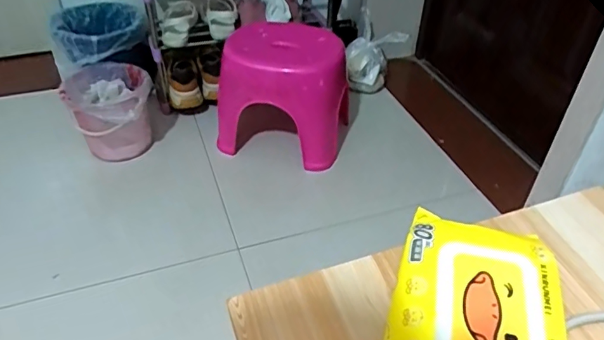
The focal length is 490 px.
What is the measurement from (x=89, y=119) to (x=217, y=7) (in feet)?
1.442

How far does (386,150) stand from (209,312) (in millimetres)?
725

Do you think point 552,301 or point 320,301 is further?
point 320,301

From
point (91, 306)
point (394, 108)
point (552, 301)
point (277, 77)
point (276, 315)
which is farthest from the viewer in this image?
point (394, 108)

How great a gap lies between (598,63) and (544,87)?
0.472 meters

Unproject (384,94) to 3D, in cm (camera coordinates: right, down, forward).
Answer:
(25.4, -23.3, 152.5)

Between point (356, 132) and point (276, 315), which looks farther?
point (356, 132)

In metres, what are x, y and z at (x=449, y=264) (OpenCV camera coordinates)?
(0.096, 0.062, 0.320)

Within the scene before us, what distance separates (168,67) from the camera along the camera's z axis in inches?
52.98

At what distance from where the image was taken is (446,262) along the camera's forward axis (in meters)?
0.322

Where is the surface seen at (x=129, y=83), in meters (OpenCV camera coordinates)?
(-0.463, -0.233, 1.324)

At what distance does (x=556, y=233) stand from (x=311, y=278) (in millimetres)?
216

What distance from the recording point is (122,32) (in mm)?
1261

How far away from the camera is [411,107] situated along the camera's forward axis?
5.885 feet

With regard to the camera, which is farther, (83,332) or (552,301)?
(83,332)

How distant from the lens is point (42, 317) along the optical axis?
3.383ft

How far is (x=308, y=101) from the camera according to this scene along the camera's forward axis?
1160 millimetres

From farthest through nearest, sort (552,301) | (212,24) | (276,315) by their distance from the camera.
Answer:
(212,24) > (276,315) > (552,301)

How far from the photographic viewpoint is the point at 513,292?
304mm

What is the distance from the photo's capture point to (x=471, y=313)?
294 millimetres

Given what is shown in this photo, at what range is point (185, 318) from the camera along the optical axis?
1052 millimetres

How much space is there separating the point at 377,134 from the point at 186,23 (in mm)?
629

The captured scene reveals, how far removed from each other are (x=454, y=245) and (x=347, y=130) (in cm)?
107.0
